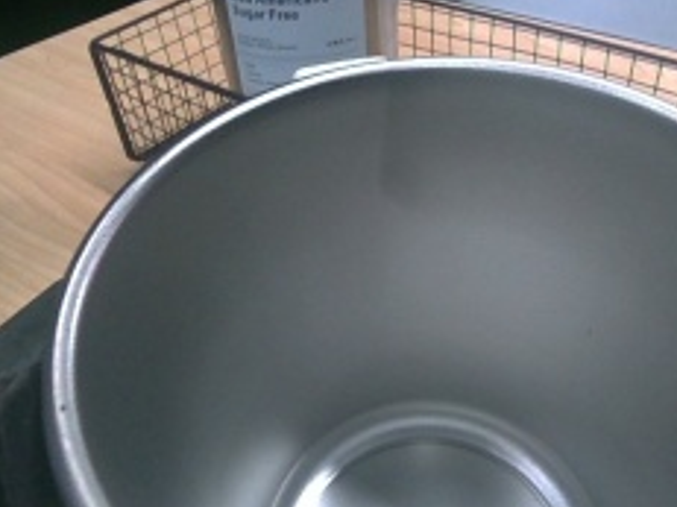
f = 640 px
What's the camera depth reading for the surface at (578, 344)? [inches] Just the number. 4.0
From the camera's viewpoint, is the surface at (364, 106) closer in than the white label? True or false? true
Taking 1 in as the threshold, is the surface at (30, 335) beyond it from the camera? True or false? true
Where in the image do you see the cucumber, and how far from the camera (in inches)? no cucumber in view
